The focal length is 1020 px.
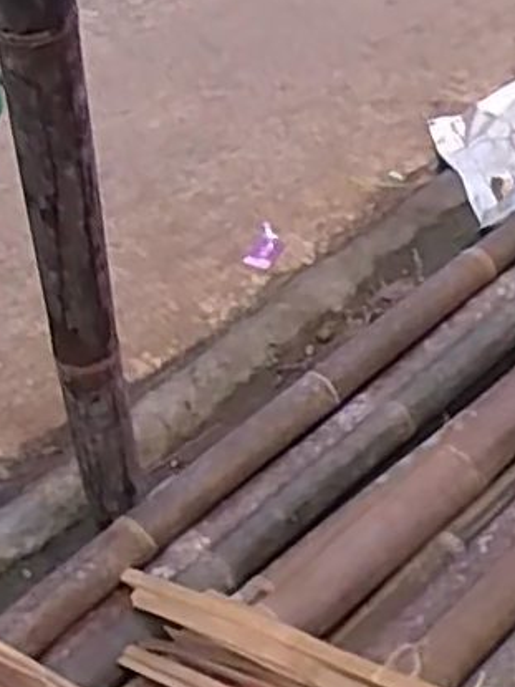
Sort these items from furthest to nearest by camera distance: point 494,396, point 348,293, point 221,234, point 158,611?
point 221,234, point 348,293, point 494,396, point 158,611

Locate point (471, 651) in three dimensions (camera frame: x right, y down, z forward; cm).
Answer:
(25.8, 37.4, 124.5)

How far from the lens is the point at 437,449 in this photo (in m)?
1.573

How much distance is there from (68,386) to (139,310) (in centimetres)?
96.6

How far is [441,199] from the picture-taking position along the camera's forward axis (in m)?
2.623

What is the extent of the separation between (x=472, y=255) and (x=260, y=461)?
2.033ft

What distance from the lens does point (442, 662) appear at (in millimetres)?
1247

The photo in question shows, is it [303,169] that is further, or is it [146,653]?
[303,169]

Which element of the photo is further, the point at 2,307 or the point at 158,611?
the point at 2,307

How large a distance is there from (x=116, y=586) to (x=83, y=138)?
0.663 m

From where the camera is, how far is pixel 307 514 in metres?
1.568

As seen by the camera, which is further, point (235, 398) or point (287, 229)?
point (287, 229)

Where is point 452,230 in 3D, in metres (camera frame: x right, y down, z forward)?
(0.467, -0.270, 2.489)

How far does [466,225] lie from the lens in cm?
250.2

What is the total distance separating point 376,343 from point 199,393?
41.5 centimetres

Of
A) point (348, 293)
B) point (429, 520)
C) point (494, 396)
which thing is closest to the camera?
point (429, 520)

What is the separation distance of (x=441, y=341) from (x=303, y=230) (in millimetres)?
818

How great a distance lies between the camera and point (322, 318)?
7.449ft

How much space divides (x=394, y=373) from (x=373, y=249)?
2.192 feet

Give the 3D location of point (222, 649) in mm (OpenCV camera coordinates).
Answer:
(-42, 370, 1219)

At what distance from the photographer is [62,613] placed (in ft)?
4.563

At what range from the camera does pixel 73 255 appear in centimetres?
120.9

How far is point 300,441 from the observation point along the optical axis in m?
1.695
